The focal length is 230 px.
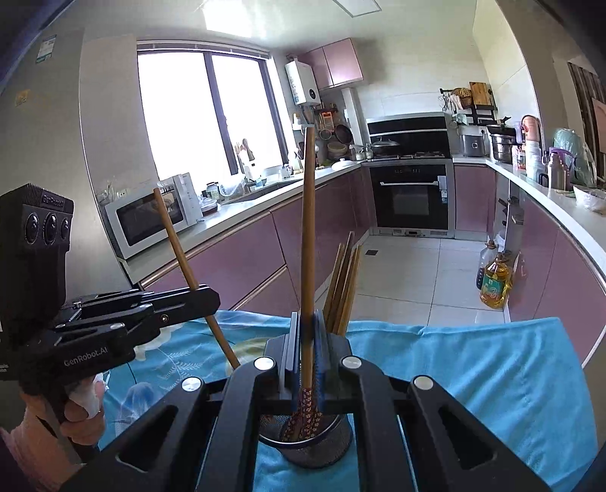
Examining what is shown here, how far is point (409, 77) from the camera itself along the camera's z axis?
177.0 cm

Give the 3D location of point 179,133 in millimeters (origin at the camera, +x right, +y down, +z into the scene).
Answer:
(-883, -910, 1290)

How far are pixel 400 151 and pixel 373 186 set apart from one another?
19.92 inches

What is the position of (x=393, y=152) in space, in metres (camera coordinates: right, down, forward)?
(0.918, -1.134, 2.087)

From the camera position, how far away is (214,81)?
1.406m

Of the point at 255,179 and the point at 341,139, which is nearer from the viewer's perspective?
the point at 255,179

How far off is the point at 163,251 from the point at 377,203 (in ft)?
6.717

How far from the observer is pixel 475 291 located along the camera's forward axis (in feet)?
4.223

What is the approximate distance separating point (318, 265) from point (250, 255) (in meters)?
0.663

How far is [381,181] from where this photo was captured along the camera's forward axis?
6.890 ft

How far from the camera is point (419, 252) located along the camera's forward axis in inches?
75.45

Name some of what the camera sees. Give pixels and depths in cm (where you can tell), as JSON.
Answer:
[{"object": "blue-clothed tabletop", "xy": [474, 379], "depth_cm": 20.4}, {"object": "mesh holder", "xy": [307, 447]}]

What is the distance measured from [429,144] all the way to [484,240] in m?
1.129

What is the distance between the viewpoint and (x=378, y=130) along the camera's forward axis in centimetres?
221.4

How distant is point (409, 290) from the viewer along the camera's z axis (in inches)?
59.76

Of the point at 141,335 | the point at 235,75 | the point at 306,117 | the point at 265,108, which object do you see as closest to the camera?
the point at 141,335

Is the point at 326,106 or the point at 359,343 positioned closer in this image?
the point at 359,343

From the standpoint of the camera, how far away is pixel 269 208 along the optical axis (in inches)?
46.12
